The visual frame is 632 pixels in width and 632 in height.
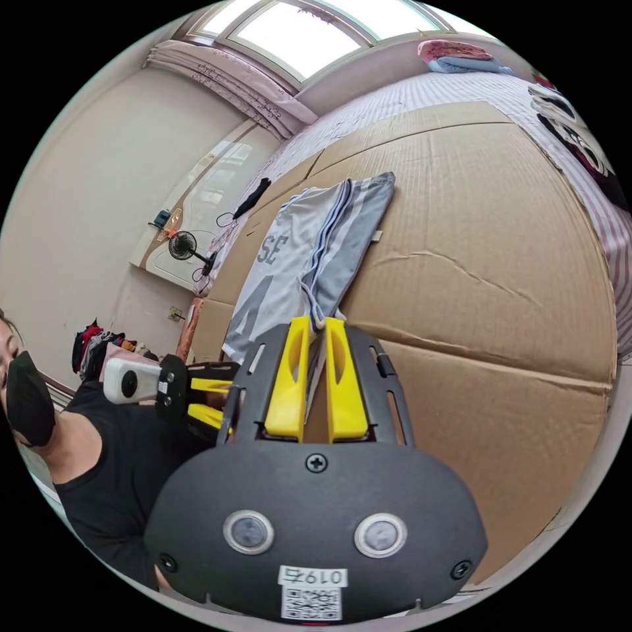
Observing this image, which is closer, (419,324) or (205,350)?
(419,324)

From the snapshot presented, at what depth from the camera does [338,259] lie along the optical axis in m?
0.32

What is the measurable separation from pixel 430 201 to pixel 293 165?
51.59 inches

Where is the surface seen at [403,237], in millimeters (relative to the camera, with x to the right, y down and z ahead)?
(139, -132, 259)

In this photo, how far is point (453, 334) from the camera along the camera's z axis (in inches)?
6.85

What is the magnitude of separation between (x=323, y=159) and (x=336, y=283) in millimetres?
760

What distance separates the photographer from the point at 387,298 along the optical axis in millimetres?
247

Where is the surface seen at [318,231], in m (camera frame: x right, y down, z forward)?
(0.005, -0.201, 0.388)

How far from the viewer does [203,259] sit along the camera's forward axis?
1.37 metres

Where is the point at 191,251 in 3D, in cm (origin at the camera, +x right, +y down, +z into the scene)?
(-101.9, -56.4, 123.6)

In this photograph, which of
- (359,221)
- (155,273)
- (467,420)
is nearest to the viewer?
(467,420)

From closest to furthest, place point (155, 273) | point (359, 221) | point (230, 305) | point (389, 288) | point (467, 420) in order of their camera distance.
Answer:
1. point (467, 420)
2. point (389, 288)
3. point (359, 221)
4. point (230, 305)
5. point (155, 273)

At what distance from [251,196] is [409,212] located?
61.50 inches

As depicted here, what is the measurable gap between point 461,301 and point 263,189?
64.15 inches

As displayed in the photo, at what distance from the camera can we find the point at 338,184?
0.38 metres

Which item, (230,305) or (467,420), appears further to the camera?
(230,305)

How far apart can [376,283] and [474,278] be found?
0.14 m

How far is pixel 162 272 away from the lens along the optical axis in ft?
4.49

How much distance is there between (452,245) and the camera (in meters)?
0.20

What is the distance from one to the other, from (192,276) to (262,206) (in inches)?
42.01

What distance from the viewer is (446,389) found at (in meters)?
0.16

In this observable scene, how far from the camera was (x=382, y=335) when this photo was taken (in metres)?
0.23
